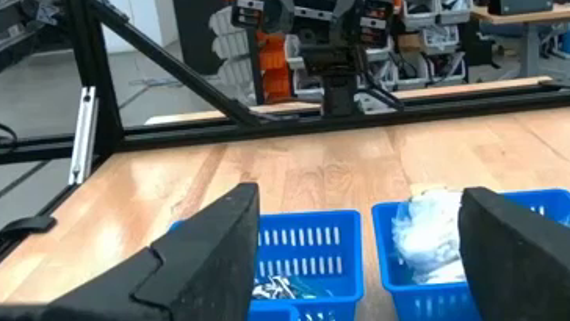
**Question:** need to line up on the blue basket seen at 434,307, how much each way
**Answer:** I'd say 2.6 inches to the right and 6.3 inches down.

**Question:** fingertips to the blue basket seen at 434,307, forward component along the gripper's axis only?
**Answer:** 5.9 inches in the pointing direction.

